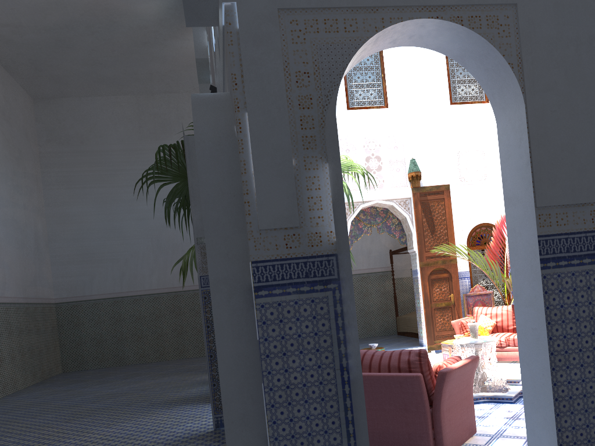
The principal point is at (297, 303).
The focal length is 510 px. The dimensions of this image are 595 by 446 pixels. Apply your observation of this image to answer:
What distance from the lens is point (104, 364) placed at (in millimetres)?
9752

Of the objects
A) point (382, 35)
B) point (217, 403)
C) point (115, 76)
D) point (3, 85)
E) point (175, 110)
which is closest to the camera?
point (382, 35)

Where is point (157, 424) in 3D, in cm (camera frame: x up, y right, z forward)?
(-104, -121, 440)

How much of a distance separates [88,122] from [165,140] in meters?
1.48

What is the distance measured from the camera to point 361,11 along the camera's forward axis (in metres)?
1.81

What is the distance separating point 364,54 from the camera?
69.2 inches

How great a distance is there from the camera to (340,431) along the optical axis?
1.79m

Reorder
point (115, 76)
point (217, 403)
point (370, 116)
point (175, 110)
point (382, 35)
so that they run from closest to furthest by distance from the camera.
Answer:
point (382, 35) < point (217, 403) < point (370, 116) < point (115, 76) < point (175, 110)

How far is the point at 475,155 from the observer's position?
7.89m

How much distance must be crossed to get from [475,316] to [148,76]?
6985mm

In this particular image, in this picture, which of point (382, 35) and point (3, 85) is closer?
point (382, 35)

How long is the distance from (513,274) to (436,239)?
6.03 m

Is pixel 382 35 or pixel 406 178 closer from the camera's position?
pixel 382 35

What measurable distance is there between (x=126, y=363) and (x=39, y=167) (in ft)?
13.2

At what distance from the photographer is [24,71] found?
27.8 ft

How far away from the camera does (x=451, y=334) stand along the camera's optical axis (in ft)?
25.3

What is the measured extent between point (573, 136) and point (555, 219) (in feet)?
1.05

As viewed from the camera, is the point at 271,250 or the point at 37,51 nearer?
the point at 271,250

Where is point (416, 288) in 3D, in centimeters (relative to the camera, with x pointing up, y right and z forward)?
(23, 185, 791)

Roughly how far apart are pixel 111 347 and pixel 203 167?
8.70m

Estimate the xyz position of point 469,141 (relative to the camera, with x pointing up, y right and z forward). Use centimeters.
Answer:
(251, 267, 788)

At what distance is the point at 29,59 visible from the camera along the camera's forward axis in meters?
8.13

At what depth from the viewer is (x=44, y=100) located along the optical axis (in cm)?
961
